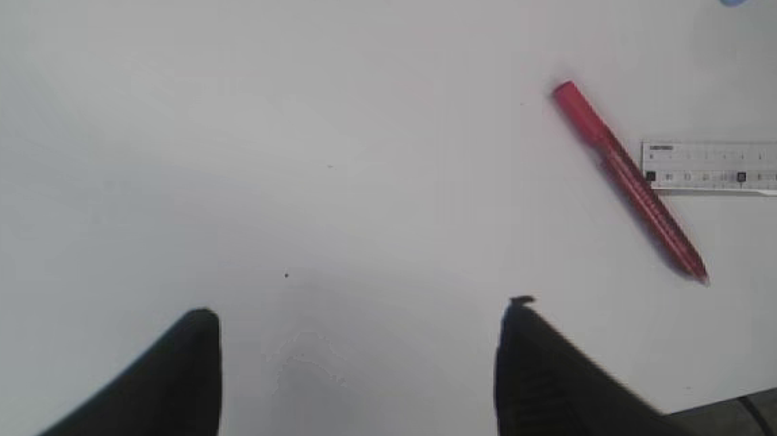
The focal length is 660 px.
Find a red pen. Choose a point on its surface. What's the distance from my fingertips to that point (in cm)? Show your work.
Where the fingertips would meet: pixel (360, 355), depth ≈ 12.0 cm
Red pen: pixel (622, 169), depth ≈ 34.3 cm
Forward = object depth - fingertip depth = 34.3 - 12.0 = 22.3 cm
Right of the fingertips ≈ 13.9 cm
Down from the fingertips ≈ -3.8 cm
Straight-line distance = √(forward² + right² + down²) = √(22.3² + 13.9² + (-3.8)²) = 26.6 cm
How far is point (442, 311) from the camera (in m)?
0.34
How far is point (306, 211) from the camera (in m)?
0.33
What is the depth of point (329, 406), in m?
0.33
